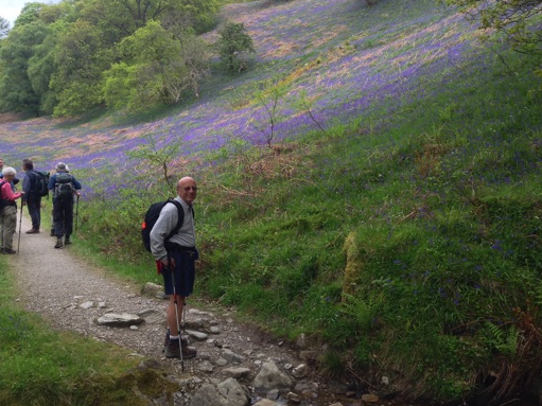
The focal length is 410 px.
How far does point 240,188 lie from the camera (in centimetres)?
1128

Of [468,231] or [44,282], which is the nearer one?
[468,231]

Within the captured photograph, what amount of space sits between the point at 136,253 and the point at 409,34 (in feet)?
72.6

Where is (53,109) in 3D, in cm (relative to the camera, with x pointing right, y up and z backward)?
(-2959, 1270, -5502)

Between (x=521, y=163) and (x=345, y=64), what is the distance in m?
18.8

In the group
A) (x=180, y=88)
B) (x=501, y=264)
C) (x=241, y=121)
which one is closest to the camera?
(x=501, y=264)

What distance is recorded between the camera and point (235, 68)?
129 ft

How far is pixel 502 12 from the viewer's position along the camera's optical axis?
892 cm

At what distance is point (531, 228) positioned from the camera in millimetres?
5916

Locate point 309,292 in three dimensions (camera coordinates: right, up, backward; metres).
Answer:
(0.62, -1.44, -6.73)

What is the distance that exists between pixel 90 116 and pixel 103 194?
40.4 metres

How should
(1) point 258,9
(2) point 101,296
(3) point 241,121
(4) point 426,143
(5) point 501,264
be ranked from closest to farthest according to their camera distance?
(5) point 501,264, (2) point 101,296, (4) point 426,143, (3) point 241,121, (1) point 258,9

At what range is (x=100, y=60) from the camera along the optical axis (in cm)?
5035

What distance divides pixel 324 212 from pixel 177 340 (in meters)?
4.20

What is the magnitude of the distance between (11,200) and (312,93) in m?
14.6

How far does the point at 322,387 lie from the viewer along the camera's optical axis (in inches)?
206

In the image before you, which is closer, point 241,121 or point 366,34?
point 241,121

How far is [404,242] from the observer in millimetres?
6329

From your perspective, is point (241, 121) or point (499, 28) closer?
point (499, 28)

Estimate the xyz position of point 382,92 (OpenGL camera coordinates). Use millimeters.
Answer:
(4169, 4138, -15372)

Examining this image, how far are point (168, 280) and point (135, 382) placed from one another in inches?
49.8

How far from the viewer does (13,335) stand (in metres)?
5.70

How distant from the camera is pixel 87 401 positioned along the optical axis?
175 inches
